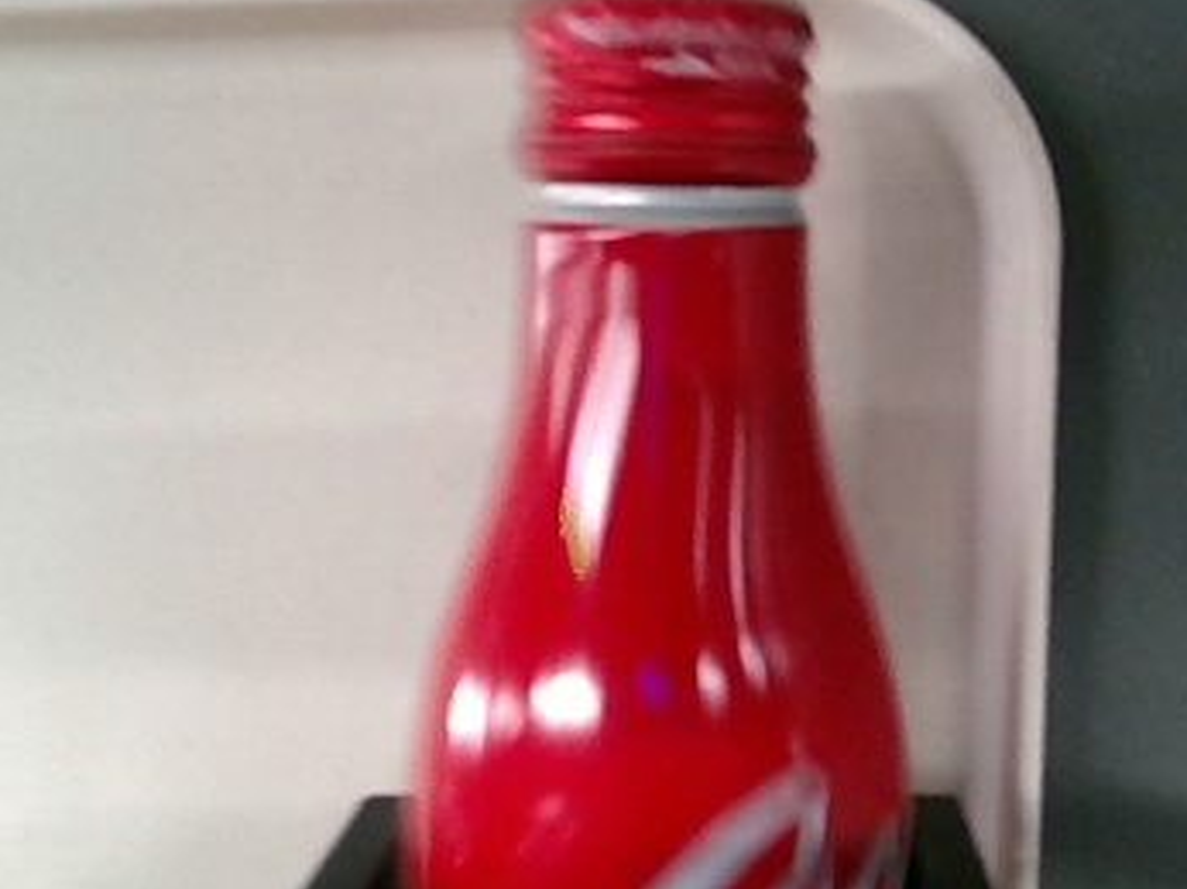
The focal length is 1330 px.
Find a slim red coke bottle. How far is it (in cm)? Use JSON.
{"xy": [660, 798], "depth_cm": 10.4}
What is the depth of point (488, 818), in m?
0.111
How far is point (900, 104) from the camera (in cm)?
17.4
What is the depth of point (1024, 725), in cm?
17.4
